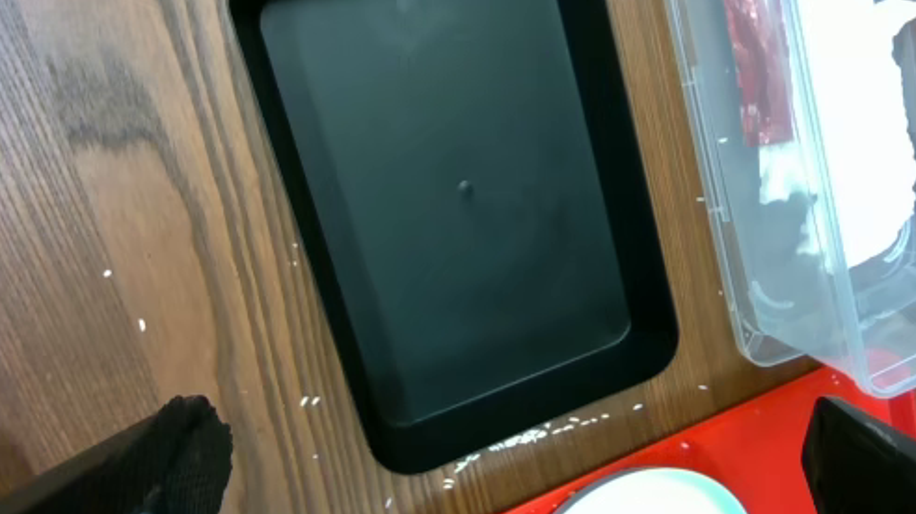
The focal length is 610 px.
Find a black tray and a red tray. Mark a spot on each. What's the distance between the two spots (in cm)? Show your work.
Black tray: at (423, 30), depth ≈ 33.8 cm
Red tray: at (741, 447), depth ≈ 42.6 cm
Difference in the image plane ≈ 34.1 cm
Depth difference = 42.6 - 33.8 = 8.8 cm
Straight-line distance = sqrt(difference in the image plane^2 + depth difference^2) = sqrt(34.1^2 + 8.8^2) = 35.2 cm
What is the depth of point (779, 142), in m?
0.397
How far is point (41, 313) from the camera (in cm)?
29.4
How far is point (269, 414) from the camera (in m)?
0.329
